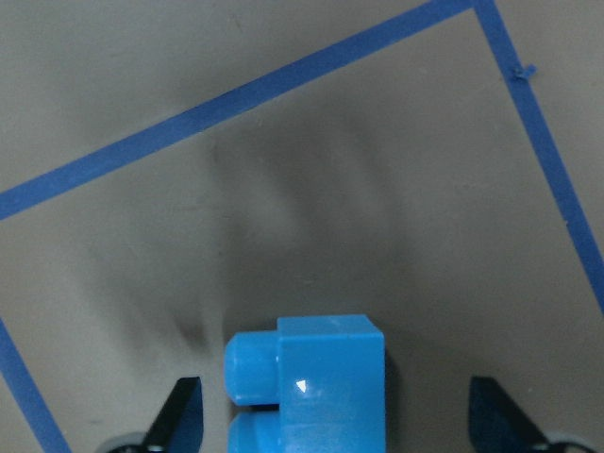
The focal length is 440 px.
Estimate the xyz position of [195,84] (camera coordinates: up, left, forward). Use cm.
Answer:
(5.8, 4.4, 17.7)

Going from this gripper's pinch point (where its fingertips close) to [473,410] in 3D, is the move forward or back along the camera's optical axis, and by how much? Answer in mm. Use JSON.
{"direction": "back", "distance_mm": 18}

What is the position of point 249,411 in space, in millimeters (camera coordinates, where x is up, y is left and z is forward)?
(-76, 23, 181)

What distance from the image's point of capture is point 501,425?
0.12 m

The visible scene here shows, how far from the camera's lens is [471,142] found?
0.614 feet

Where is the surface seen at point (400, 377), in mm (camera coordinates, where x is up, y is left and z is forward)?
(-64, -41, 189)

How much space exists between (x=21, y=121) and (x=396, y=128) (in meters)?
0.15

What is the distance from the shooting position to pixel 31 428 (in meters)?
0.18

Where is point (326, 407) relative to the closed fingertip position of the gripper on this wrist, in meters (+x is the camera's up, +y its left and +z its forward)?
(-0.006, 0.005, -0.005)

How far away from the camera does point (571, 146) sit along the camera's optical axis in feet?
0.63

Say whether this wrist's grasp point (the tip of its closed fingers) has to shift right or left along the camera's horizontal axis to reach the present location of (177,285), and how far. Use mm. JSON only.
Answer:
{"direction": "left", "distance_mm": 64}

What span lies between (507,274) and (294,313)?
0.09m

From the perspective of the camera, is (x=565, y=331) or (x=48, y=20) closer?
(x=48, y=20)

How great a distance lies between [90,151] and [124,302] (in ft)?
0.20

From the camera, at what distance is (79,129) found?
174 mm

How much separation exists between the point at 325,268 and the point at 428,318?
5.0 cm

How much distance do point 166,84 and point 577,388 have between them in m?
0.22

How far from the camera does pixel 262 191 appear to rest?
0.18 metres

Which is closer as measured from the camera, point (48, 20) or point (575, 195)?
point (48, 20)

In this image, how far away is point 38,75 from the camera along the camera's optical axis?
172mm

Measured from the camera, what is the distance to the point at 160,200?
17.8 centimetres

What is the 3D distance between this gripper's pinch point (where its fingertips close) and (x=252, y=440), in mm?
39

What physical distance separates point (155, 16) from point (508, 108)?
15.1cm

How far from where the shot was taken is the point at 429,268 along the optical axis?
188mm
